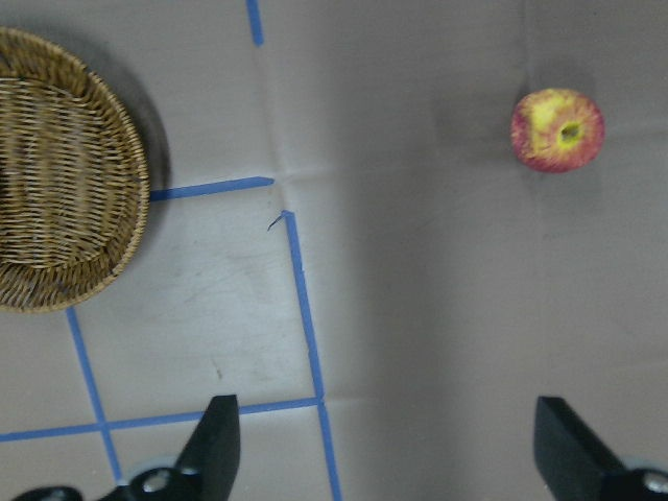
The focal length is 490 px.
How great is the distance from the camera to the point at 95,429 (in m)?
0.523

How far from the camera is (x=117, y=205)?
1.499ft

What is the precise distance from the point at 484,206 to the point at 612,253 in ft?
0.455

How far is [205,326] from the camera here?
0.496m

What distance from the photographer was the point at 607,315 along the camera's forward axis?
49.9 cm

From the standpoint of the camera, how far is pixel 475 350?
0.505 metres

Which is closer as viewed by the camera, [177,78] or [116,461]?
[177,78]

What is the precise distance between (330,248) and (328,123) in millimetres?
119

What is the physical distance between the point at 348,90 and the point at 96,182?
248 millimetres

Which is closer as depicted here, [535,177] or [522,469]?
[535,177]

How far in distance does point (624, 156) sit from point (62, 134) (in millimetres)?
522

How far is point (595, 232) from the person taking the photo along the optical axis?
1.562ft

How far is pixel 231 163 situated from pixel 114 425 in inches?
12.25

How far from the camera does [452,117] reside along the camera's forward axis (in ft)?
1.469

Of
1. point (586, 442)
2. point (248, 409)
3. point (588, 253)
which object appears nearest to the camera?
point (586, 442)

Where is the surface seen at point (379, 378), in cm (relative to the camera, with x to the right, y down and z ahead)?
(3.7, 13.4, 51.1)

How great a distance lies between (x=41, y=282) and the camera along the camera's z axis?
18.35 inches

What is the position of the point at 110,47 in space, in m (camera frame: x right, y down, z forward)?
(-0.207, -0.180, 0.430)

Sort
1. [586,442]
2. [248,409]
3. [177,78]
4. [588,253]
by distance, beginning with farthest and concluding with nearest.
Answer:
[248,409] → [588,253] → [177,78] → [586,442]

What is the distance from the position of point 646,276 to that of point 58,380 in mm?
614

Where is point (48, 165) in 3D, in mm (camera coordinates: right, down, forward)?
(-273, -79, 449)

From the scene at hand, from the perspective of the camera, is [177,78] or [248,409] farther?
[248,409]

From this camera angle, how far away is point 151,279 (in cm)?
48.4
